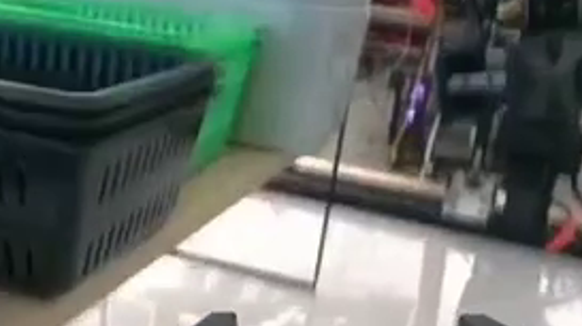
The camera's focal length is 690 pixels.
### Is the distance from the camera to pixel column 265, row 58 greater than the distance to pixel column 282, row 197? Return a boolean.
false

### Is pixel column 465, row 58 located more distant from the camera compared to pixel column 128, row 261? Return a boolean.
true

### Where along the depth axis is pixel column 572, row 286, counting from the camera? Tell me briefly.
About 54.8 cm.

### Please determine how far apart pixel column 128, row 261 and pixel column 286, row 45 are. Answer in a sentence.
The distance is about 21.3 cm.

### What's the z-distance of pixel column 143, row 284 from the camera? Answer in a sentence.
Its depth is about 48.4 cm.

